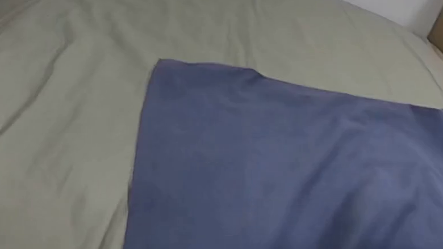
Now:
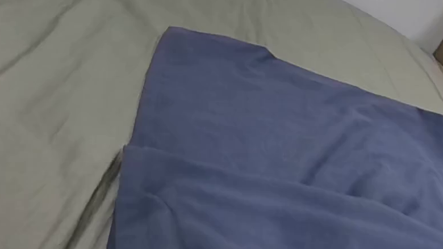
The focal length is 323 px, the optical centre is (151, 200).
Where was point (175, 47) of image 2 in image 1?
[166, 82]
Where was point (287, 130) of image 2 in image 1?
[279, 151]
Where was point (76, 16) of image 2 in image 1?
[70, 59]
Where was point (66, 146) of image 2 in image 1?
[74, 196]
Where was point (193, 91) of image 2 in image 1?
[187, 125]
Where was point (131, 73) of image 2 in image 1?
[127, 114]
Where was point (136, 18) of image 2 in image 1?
[127, 53]
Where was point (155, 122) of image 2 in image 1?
[154, 162]
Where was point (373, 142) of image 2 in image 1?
[366, 149]
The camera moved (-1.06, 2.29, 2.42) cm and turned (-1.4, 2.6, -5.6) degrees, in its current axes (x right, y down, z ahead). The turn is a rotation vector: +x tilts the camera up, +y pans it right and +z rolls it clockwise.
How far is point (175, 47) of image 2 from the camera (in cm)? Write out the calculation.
In image 1: (166, 82)
Lens distortion: too large to triangulate
Depth by eye ≈ 33.0 cm
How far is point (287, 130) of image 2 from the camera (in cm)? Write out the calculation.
In image 1: (279, 151)
Lens distortion: too large to triangulate
Depth by eye ≈ 28.8 cm
